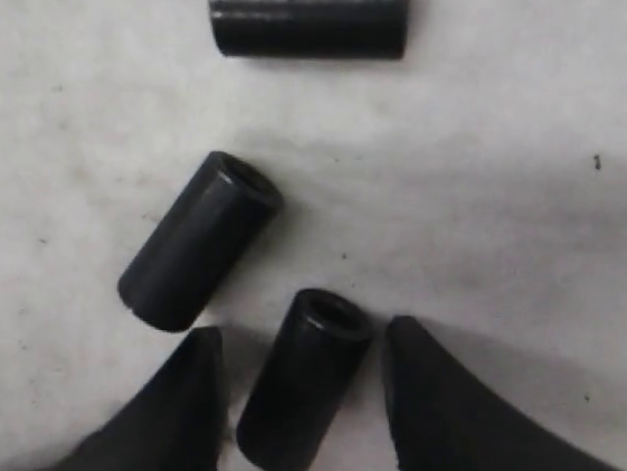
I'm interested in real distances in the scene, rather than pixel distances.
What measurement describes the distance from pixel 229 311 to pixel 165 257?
21mm

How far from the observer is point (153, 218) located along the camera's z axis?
108 millimetres

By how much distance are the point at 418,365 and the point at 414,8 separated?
0.06 metres

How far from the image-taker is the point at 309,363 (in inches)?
3.88

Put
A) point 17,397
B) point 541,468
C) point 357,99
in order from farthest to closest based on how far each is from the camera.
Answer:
point 17,397, point 357,99, point 541,468

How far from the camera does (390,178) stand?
10.1cm

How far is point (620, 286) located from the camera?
0.10 meters

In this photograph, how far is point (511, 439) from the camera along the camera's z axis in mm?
68

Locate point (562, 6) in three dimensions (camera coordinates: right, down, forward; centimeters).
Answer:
(4.1, -3.8, 9.1)

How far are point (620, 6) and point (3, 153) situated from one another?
11.5 cm

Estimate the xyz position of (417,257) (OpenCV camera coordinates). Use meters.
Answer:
(0.020, 0.004, 0.105)

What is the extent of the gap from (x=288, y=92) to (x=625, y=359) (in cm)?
8.0

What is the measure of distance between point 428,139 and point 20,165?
0.08 m

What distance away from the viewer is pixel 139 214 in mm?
108

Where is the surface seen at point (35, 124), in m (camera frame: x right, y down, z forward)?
(-0.054, -0.021, 0.104)

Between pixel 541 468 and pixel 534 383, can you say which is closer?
pixel 541 468

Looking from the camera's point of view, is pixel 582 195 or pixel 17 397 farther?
pixel 17 397

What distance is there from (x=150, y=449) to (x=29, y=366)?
6.2cm

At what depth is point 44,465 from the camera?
12.7 cm

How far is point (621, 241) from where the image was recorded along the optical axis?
10.1cm

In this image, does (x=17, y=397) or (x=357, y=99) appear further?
(x=17, y=397)

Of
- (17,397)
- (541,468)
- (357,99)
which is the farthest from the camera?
(17,397)

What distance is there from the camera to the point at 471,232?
4.04 inches
